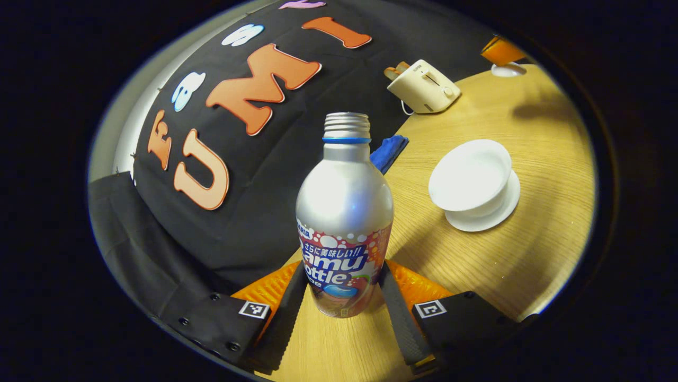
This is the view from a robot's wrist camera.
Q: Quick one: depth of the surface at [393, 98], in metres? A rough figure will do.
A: Approximately 0.48 m.
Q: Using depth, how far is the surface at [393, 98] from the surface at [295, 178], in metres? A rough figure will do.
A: Estimated: 0.46 m.
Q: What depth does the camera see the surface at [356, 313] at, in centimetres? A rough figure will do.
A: The surface at [356, 313] sits about 12 cm away.
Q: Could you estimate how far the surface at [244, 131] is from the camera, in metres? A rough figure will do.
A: 0.45 m from the camera.
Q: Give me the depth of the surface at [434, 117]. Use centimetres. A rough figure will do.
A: It's roughly 36 cm from the lens.
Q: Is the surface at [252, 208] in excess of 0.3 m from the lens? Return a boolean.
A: true
